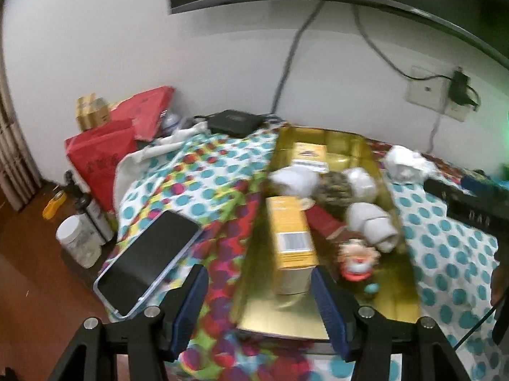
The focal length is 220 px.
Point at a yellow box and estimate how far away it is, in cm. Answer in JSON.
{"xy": [295, 256], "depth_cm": 17.6}
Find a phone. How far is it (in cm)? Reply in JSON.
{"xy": [131, 278], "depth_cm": 21.1}
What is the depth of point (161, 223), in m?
0.269
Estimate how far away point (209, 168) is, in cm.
37.3
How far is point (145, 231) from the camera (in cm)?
26.0
